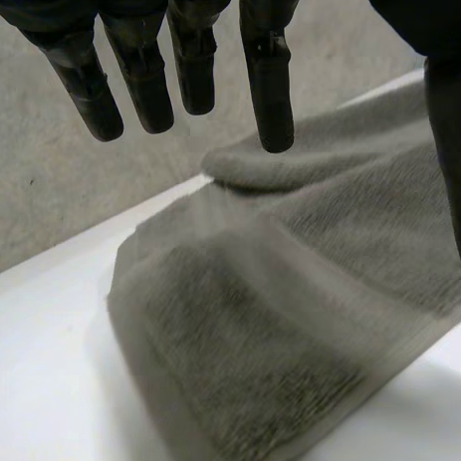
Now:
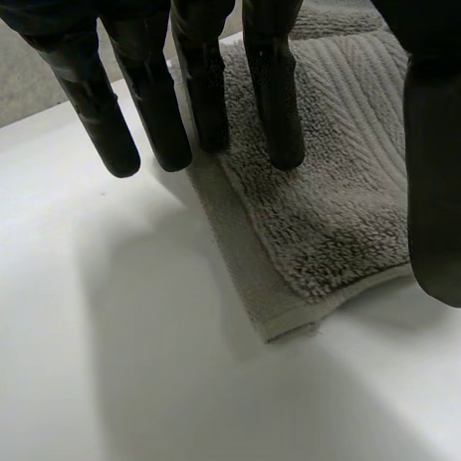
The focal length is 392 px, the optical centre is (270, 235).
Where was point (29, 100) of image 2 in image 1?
[28, 245]
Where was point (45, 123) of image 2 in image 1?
[40, 265]
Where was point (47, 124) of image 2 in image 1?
[42, 266]
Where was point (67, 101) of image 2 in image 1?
[61, 243]
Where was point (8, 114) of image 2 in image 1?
[9, 259]
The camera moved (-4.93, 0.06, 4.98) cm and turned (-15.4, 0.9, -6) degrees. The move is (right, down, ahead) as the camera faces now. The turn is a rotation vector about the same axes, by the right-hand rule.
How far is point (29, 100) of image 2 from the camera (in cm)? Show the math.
Same point in image 1: (28, 245)
Lens distortion: small
Without the rotation = (28, 245) rotated by (15.4, -0.9, 6) degrees = (16, 110)
Shift in x = 16 - 29 = -13 px
Pixels from centre = 16 - 270 = -254 px
Depth = (focal length * move right - pixels from centre * move ahead) / shift = (392 * (-4.93) - (-254) * 4.98) / (-13) = (-1932.56 - (-1264.92)) / (-13) = -667.64 / (-13) = 51.4 cm
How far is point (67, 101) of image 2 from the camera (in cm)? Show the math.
Same point in image 1: (61, 243)
Lens distortion: small
Without the rotation = (61, 243) rotated by (15.4, -0.9, 6) degrees = (51, 112)
Shift in x = 51 - 67 = -16 px
Pixels from centre = 51 - 270 = -219 px
Depth = (focal length * move right - pixels from centre * move ahead) / shift = (392 * (-4.93) - (-219) * 4.98) / (-16) = (-1932.56 - (-1090.62)) / (-16) = -841.94 / (-16) = 52.6 cm
